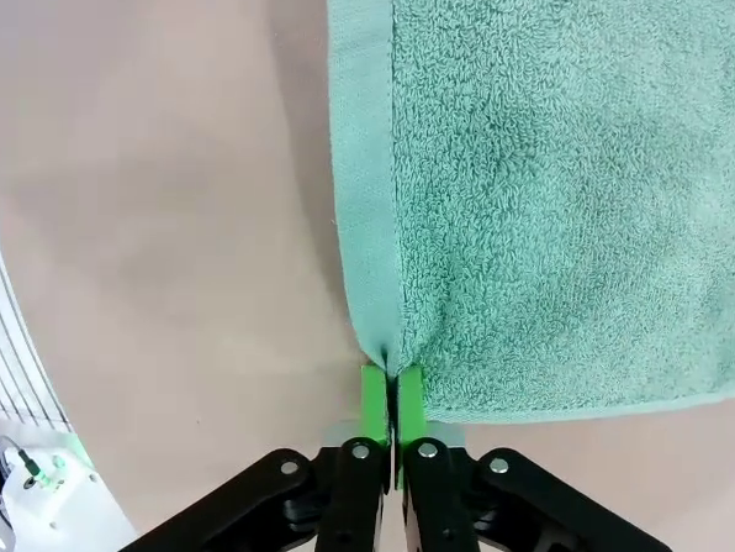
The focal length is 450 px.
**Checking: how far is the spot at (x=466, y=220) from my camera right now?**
approximately 12.0 centimetres

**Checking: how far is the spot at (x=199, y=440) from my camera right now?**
approximately 17.9 centimetres

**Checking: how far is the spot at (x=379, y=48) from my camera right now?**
approximately 10.4 centimetres

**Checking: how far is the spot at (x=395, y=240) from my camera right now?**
approximately 12.4 centimetres

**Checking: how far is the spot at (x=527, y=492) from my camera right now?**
approximately 8.5 centimetres

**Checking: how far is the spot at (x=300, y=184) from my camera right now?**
approximately 13.1 centimetres

